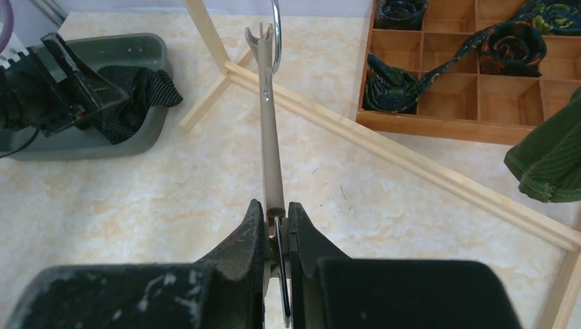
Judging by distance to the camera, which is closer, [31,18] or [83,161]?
[83,161]

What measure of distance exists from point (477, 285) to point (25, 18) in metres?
0.99

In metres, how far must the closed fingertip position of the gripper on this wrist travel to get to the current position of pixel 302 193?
0.32

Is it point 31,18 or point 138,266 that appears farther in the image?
point 31,18

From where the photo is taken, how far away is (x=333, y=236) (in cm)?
43.4

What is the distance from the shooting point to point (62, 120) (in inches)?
14.77

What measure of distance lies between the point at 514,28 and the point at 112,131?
0.67m

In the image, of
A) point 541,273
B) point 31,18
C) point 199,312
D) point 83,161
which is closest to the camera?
point 199,312

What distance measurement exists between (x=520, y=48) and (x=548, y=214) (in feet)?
0.83

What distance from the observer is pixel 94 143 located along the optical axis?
0.56 meters

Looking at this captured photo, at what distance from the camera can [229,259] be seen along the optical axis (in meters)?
0.08

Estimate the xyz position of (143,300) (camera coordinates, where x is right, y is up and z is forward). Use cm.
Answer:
(-1.6, -1.4, 3.1)

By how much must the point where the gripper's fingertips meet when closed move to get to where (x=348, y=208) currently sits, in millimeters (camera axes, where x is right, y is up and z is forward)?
(91, -43, 297)

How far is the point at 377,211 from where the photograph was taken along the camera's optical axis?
1.440 ft

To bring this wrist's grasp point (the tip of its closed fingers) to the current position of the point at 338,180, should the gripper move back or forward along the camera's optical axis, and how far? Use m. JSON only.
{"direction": "forward", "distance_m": 0.317}

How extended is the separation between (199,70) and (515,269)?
24.42 inches

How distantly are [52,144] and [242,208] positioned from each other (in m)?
0.42

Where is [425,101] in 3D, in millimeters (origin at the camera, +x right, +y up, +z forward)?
(225, 108, 490)

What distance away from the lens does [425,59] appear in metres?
0.51

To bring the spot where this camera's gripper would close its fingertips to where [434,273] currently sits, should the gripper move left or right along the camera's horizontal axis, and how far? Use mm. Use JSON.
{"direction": "right", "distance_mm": 20}

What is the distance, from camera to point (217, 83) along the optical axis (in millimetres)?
548

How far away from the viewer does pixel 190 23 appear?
658 mm

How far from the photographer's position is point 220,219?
469 millimetres

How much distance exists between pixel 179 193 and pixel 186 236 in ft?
0.25

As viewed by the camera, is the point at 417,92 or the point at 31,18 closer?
the point at 417,92

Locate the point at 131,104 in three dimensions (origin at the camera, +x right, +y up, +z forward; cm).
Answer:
(-28.0, 10.9, 51.6)

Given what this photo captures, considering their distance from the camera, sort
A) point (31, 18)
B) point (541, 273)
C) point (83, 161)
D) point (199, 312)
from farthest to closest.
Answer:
point (31, 18)
point (83, 161)
point (541, 273)
point (199, 312)
